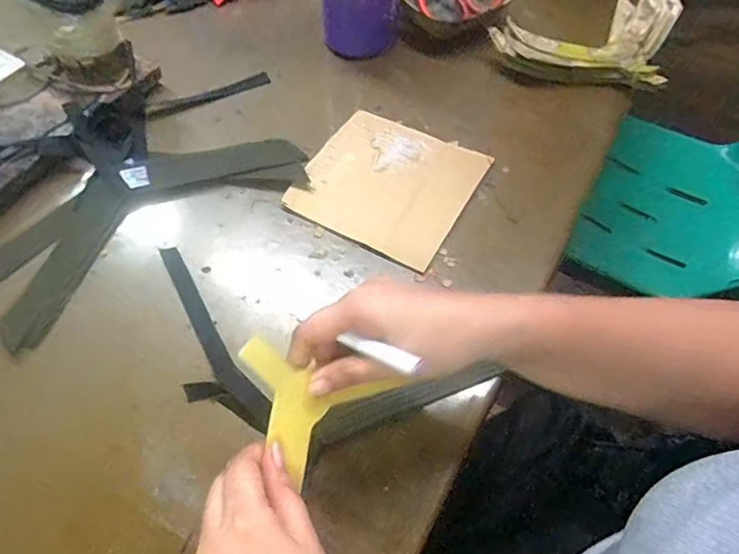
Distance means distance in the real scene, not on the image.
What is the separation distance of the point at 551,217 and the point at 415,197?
0.131 metres

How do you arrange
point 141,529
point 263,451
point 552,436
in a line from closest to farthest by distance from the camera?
point 263,451 < point 141,529 < point 552,436

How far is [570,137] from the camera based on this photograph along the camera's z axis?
0.575m

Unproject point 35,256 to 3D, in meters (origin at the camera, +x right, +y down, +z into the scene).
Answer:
(-0.311, -0.019, 0.461)

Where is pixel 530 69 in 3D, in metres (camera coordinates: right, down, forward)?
(0.181, -0.235, 0.607)

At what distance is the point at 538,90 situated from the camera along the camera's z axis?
0.602m

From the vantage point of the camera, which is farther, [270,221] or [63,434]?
[270,221]

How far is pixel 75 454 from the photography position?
0.372 m

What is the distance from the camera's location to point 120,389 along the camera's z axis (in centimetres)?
40.0

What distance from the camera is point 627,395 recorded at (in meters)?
0.329

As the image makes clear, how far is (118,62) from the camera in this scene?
1.855 ft

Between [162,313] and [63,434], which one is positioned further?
[162,313]

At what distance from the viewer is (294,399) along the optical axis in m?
0.308

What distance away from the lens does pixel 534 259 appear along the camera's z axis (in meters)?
0.481

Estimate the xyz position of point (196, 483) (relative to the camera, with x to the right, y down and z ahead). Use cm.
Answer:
(-12.7, 15.1, 36.3)

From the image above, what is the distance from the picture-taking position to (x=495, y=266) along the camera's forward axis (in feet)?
1.561

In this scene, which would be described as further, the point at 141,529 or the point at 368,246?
the point at 368,246

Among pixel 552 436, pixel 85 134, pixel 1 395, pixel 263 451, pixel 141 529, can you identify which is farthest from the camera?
pixel 85 134

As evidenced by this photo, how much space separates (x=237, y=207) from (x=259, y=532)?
33.8cm

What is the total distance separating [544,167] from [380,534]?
391mm

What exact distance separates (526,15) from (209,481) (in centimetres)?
92.8

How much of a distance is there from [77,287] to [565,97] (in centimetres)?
54.8

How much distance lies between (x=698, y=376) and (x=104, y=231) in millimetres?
491
